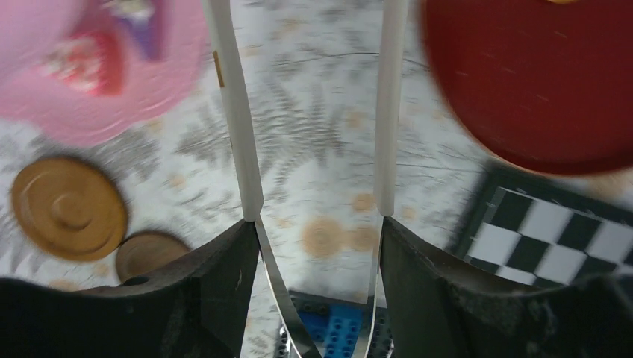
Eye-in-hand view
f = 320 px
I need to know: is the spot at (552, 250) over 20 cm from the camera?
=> yes
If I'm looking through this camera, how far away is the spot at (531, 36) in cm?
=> 26.7 cm
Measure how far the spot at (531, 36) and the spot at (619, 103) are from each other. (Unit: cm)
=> 10.3 cm
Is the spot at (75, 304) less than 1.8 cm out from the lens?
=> no
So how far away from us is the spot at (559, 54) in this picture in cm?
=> 27.1 cm
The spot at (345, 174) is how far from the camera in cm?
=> 30.7 cm
